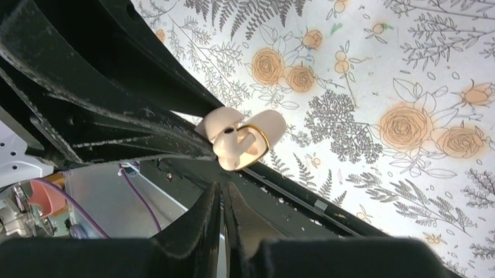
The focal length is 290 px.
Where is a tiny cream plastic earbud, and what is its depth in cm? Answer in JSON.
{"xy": [242, 143], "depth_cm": 16.7}
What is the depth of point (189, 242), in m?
0.07
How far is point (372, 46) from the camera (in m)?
0.25
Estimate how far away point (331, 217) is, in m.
0.34
